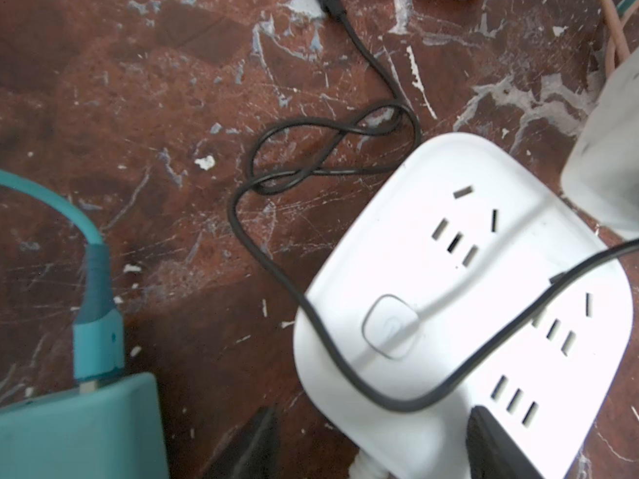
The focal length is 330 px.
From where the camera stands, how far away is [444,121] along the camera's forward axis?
13.5cm

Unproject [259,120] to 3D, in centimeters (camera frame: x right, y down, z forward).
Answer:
(-2.2, -4.3, 13.2)

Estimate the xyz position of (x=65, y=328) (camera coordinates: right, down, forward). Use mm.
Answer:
(-80, 27, 122)

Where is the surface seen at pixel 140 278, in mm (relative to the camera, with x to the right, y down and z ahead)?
(-59, 12, 124)

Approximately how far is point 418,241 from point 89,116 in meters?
0.12

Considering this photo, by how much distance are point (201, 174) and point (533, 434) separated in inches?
5.44

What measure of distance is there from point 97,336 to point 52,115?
0.249ft

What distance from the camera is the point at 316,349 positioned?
0.09m

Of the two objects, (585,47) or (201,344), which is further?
(585,47)

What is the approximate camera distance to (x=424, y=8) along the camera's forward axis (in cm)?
14.1

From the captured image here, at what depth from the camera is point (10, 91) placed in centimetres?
13.0

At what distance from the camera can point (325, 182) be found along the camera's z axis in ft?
0.43

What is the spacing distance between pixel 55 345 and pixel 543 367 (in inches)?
6.16

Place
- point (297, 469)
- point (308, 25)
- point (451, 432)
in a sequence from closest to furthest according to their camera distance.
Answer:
1. point (451, 432)
2. point (297, 469)
3. point (308, 25)

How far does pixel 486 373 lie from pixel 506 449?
0.087 feet

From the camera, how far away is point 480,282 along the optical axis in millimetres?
96

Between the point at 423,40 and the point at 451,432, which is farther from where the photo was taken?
the point at 423,40

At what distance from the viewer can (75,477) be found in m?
0.09

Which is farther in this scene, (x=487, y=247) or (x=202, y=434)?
(x=202, y=434)

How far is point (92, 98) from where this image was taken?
0.13 metres

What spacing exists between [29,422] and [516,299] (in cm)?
13.5

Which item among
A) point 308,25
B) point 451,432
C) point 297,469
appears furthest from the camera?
point 308,25

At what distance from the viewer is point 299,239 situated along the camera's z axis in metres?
0.13
